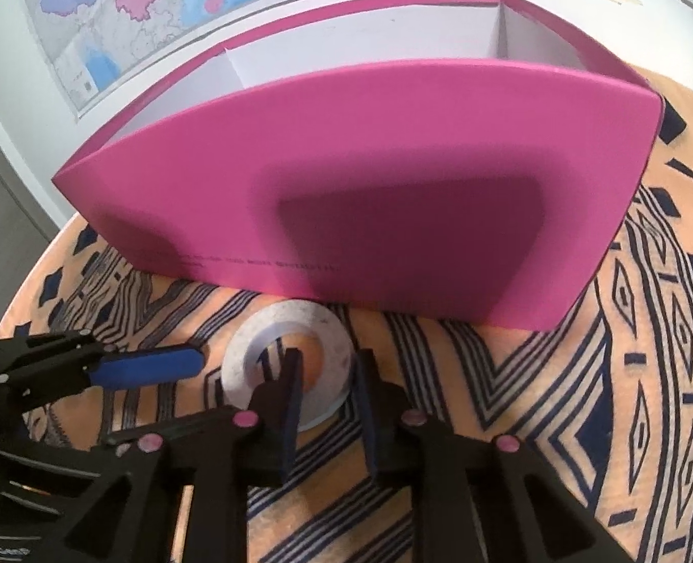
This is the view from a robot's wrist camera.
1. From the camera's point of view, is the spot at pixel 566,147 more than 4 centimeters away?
yep
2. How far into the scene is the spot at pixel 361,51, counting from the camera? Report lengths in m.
about 0.239 meters
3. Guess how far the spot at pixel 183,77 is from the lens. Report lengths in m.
about 0.224 meters
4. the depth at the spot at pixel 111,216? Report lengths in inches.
about 5.7 inches
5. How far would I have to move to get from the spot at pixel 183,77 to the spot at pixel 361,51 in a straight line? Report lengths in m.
about 0.172 meters
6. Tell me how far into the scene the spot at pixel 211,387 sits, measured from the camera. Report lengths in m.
about 0.136 meters
